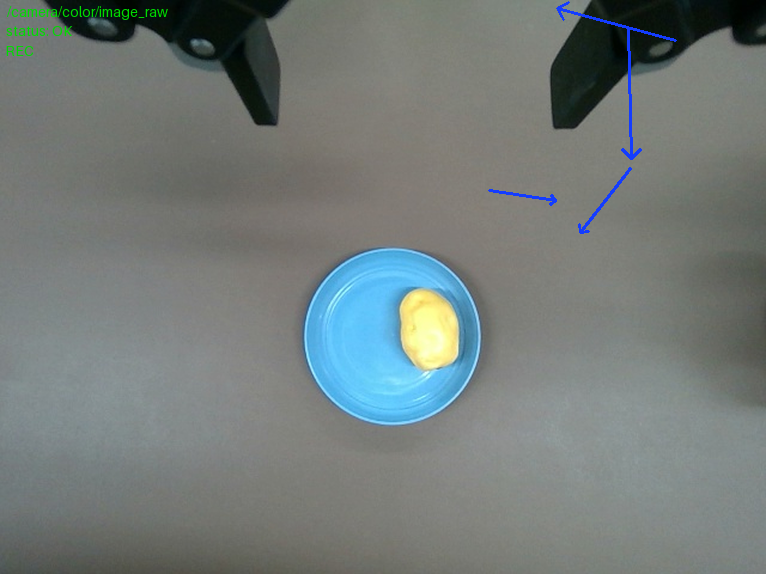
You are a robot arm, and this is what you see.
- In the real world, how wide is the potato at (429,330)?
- about 6.3 cm
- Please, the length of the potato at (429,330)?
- about 8.9 cm
